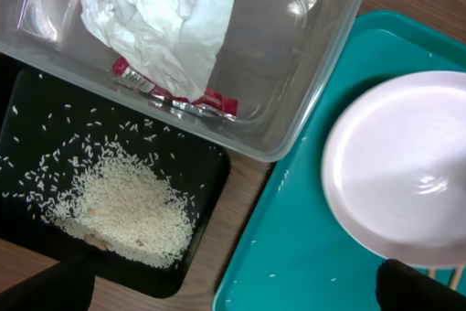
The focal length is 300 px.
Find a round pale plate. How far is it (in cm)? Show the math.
Location: (425, 167)
Edge pixels: (424, 72), (424, 265)
Span in the image = 265 - 72 = 193 px
Real span ≈ 21.5 cm
Distance = focal length · real span / span in the image = 300 · 21.5 / 193 = 33.4 cm
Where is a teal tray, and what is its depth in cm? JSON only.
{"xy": [300, 280], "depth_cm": 36.3}
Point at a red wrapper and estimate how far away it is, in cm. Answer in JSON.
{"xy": [212, 101], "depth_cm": 28.8}
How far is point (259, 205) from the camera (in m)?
0.34
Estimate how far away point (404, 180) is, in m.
0.34
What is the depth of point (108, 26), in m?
0.28
